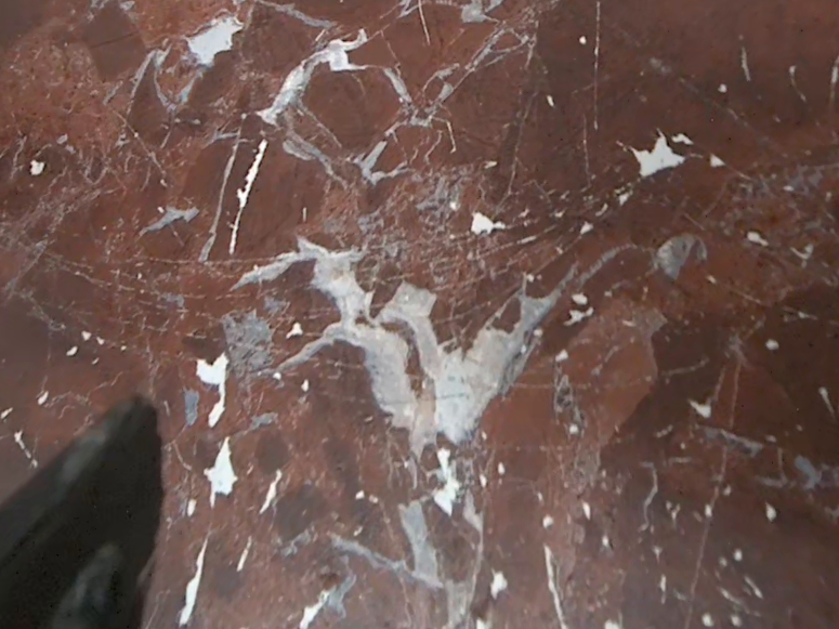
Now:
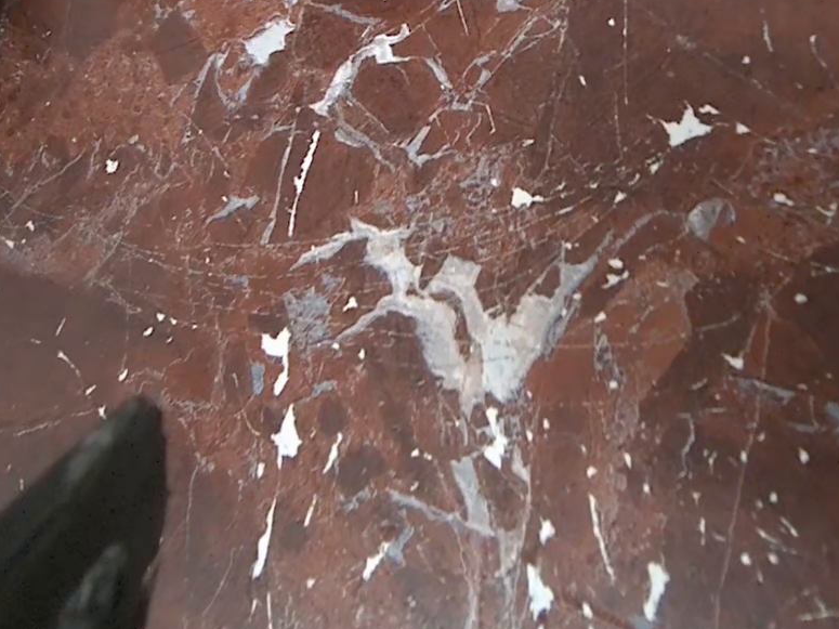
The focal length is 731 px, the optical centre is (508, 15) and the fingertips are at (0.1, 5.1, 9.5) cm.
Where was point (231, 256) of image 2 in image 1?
[165, 273]
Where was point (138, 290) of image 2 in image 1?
[62, 305]
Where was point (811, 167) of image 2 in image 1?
[787, 205]
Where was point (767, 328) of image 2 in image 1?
[736, 375]
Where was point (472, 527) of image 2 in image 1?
[419, 578]
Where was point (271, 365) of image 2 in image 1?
[206, 393]
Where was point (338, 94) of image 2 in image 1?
[288, 102]
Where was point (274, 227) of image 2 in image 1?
[214, 243]
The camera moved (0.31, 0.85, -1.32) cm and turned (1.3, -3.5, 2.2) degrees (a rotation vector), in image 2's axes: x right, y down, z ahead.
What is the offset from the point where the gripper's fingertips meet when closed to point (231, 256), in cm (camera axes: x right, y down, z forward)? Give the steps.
Same point in image 1: (165, 273)
Lens distortion: small
With the camera's turn undone = (165, 273) rotated by (-1.3, 3.5, -2.2) degrees = (226, 297)
Shift in y = 297 - 256 = 41 px
Pixels from centre = 297 - 15 = 282 px
Depth = (focal length × move down - pixels from centre × move ahead) / shift = (731 × 0.85 - 282 × (-1.32)) / 41 = (621.35 - (-372.24)) / 41 = 993.59 / 41 = 24.2 cm
Right of the camera ≈ -9.2 cm
Down from the camera ≈ 7.5 cm
From the fingertips = (right, down, depth) - fingertips = (-9.2, 7.5, 24.2) - (0.1, 5.1, 9.5) = (-9.3, 2.4, 14.7) cm
Between the fingers? no
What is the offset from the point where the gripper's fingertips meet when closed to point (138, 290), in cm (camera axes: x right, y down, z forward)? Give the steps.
Same point in image 1: (62, 305)
Lens distortion: small
With the camera's turn undone = (62, 305) rotated by (-1.3, 3.5, -2.2) degrees = (129, 330)
Shift in y = 330 - 290 = 40 px
Pixels from centre = 330 - 15 = 315 px
Depth = (focal length × move down - pixels from centre × move ahead) / shift = (731 × 0.85 - 315 × (-1.32)) / 40 = (621.35 - (-415.8)) / 40 = 1037.15 / 40 = 25.9 cm
Right of the camera ≈ -13.1 cm
Down from the camera ≈ 9.1 cm
From the fingertips = (right, down, depth) - fingertips = (-13.1, 9.1, 25.9) - (0.1, 5.1, 9.5) = (-13.2, 4.0, 16.4) cm
Between the fingers? no
